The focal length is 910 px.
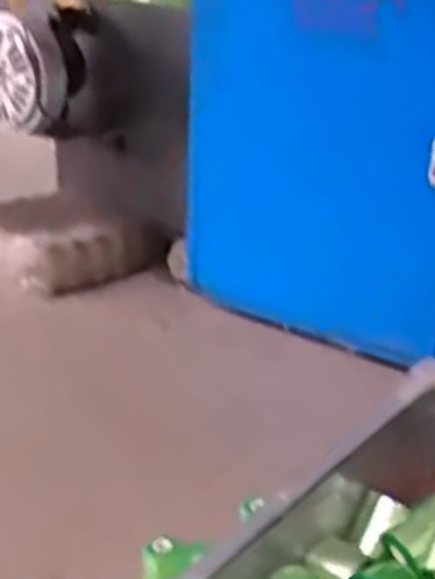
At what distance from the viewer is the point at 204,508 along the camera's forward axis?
1488 millimetres

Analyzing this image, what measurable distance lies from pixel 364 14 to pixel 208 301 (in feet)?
2.427

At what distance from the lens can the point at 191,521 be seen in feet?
4.819

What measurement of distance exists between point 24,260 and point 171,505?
87.1cm

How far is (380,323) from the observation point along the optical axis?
1800 millimetres

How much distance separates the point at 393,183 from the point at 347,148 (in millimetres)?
118

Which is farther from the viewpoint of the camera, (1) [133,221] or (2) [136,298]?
(1) [133,221]

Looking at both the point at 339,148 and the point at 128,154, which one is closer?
the point at 339,148

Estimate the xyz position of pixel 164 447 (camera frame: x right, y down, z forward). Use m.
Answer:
(-0.089, 0.268, 1.536)

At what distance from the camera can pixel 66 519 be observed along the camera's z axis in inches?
58.63

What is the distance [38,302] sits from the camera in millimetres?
2089

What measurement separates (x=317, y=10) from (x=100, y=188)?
3.023 feet

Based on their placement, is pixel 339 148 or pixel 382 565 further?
pixel 339 148

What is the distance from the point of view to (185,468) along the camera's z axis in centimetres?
152.3

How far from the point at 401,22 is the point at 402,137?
0.663ft

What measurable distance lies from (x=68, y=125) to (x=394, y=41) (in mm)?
1020

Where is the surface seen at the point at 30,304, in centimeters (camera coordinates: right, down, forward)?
(-42.5, 3.5, 208.1)

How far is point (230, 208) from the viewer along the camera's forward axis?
6.436 ft

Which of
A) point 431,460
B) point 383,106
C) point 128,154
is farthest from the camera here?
point 128,154

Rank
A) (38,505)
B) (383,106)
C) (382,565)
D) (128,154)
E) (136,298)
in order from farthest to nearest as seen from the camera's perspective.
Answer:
1. (128,154)
2. (136,298)
3. (383,106)
4. (38,505)
5. (382,565)

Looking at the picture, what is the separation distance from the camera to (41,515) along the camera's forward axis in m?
1.496

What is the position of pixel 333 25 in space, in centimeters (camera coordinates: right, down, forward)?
(21.1, -47.9, 165.9)

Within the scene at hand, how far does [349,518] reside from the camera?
110.0cm
